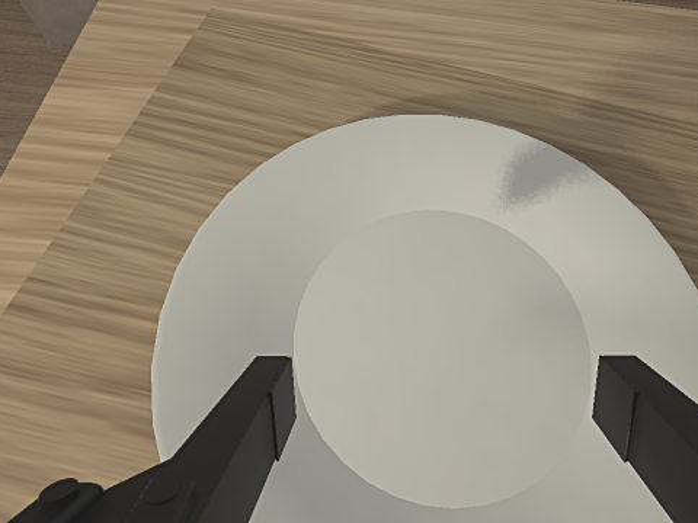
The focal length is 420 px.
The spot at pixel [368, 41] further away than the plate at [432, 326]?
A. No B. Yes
B

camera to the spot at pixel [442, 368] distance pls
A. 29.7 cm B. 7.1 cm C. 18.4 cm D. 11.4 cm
C

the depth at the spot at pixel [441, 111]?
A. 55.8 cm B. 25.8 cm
B

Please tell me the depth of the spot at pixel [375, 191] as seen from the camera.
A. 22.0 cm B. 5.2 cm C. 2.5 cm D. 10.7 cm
A

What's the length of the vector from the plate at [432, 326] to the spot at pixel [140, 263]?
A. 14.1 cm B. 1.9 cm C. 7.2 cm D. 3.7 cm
A

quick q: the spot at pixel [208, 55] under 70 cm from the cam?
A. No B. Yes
B

